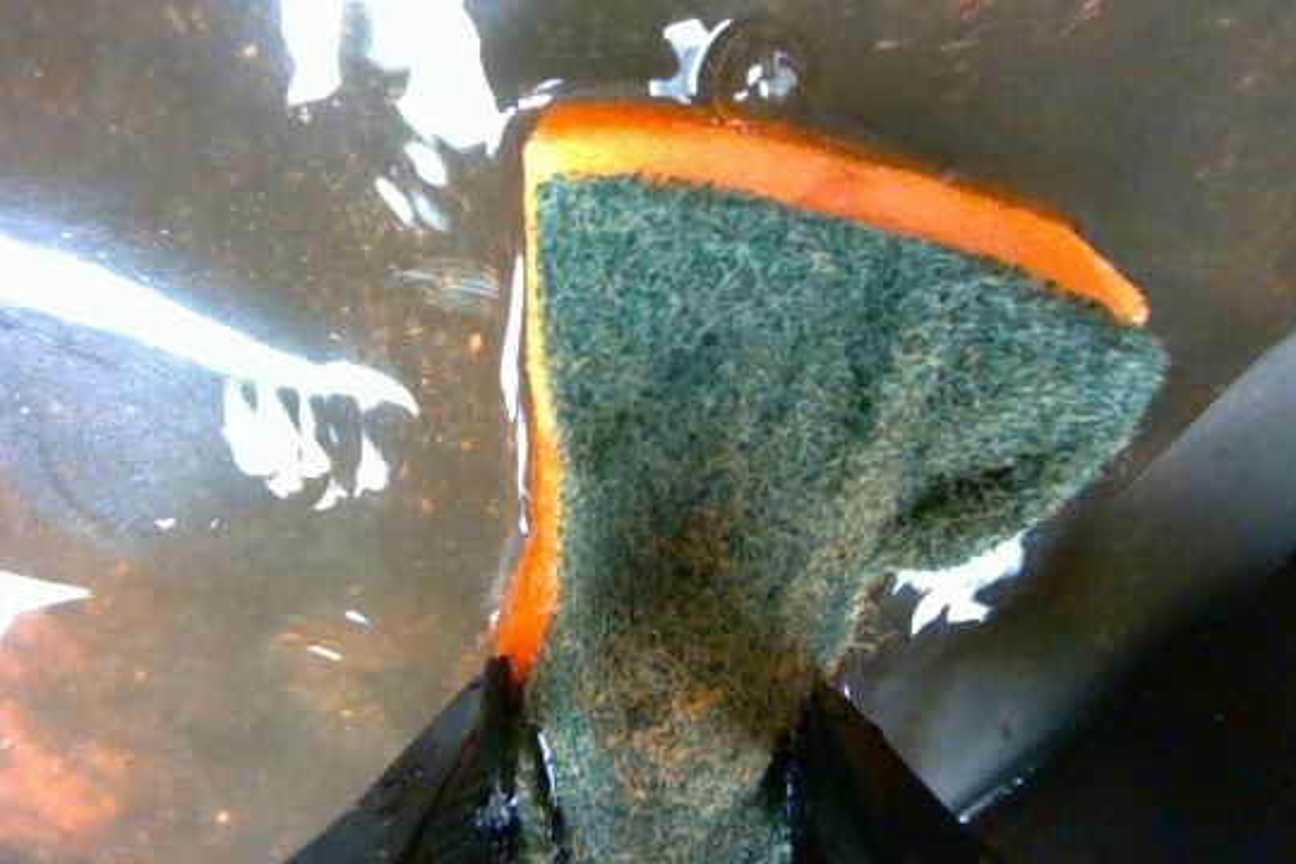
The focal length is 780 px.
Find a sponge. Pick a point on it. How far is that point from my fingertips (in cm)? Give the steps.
Where the fingertips would meet: pixel (646, 710), depth: about 9.5 cm
Sponge: pixel (848, 363), depth: about 7.5 cm
Ahead = object depth - fingertip depth = 7.5 - 9.5 = -2.0 cm
Right of the fingertips: about 1.9 cm
Down from the fingertips: about -4.0 cm
Total distance = sqrt(ahead^2 + right^2 + down^2) = sqrt((-2.0)^2 + 1.9^2 + (-4.0)^2) = 4.9 cm
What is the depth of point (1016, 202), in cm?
8.3
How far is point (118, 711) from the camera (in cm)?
10.9
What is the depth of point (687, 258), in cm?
7.1
